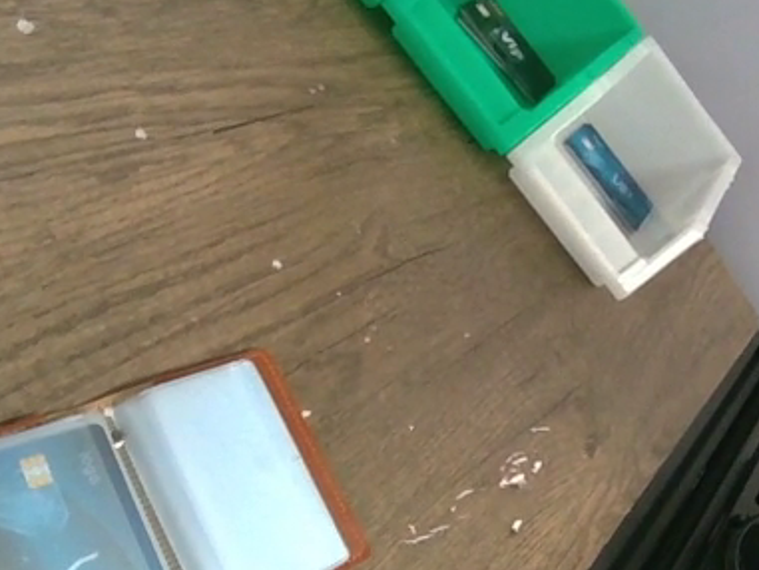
Q: Which half of the frame is the better place to drop a tool that must not touch the blue credit card marked VIP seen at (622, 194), right or left?
A: Left.
Q: Suppose the blue credit card marked VIP and a cup placed at the exact middle of the image trade positions. Which way does the blue credit card marked VIP travel, left or right?
A: Left.
